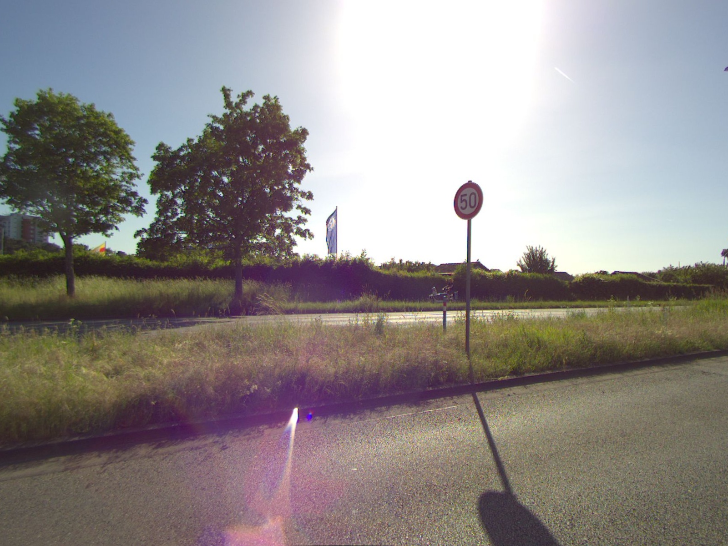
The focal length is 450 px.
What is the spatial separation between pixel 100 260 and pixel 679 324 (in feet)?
119

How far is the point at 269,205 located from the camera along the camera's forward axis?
23.3 metres

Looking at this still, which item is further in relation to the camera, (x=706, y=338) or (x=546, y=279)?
(x=546, y=279)

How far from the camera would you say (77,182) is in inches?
819

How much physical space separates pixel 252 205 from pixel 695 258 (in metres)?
68.7

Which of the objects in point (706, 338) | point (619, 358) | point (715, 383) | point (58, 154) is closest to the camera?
point (715, 383)

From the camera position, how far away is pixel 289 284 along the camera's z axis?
3416 centimetres

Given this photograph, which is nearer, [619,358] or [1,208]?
[619,358]

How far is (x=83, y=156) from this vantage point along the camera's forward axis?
875 inches

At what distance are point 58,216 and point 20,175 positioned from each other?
3.34 meters

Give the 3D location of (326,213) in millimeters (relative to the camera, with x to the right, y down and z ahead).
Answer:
(-3461, -5359, 41610)

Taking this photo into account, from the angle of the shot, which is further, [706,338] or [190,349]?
[706,338]

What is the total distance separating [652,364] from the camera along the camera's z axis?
833 cm

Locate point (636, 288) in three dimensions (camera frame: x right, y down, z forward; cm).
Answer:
(3099, 166, 5227)

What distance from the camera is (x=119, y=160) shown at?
23.5m

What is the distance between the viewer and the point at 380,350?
638 cm

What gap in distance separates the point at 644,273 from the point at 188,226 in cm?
5826

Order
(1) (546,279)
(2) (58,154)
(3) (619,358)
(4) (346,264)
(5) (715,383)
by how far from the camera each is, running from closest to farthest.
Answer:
(5) (715,383), (3) (619,358), (2) (58,154), (4) (346,264), (1) (546,279)

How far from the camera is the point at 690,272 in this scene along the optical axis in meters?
65.5

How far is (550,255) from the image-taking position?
48.5 meters

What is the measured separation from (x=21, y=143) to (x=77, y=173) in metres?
2.41

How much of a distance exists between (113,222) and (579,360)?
22.5m

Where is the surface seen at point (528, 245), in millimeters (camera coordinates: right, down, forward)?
(17628, -2782, 49054)
